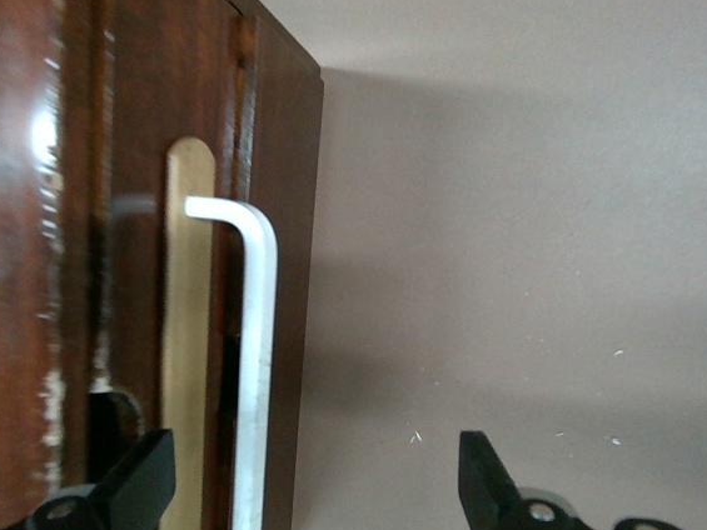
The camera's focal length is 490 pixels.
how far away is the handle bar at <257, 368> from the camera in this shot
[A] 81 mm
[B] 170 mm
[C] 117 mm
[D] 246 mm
B
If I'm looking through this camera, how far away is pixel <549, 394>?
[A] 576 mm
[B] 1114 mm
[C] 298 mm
C
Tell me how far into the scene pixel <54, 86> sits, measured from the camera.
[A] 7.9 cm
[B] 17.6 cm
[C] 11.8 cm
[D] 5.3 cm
C
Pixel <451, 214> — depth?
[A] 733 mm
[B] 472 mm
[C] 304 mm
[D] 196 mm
C
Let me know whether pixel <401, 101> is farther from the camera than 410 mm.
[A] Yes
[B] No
B
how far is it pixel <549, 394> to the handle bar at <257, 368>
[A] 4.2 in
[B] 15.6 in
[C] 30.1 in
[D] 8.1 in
D
